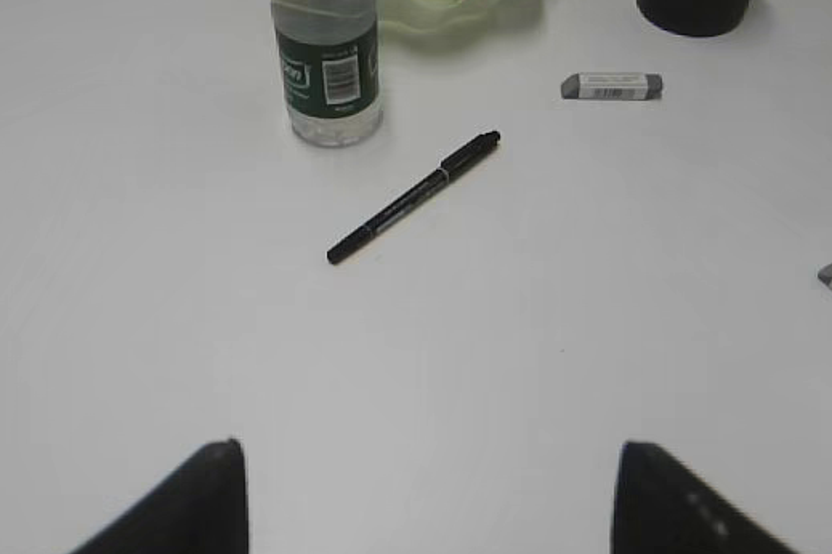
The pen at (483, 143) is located 15.4 inches from the end effector's fingertips.
